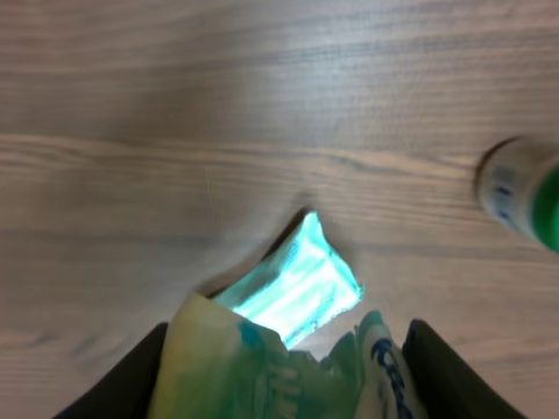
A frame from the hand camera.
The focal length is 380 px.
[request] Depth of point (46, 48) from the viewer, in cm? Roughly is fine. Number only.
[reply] 24
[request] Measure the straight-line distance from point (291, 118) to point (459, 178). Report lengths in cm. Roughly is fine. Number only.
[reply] 14
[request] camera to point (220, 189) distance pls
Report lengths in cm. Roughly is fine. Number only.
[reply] 28
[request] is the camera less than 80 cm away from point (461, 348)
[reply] yes
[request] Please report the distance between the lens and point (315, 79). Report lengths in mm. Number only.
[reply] 258
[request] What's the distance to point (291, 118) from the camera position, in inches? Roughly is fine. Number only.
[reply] 10
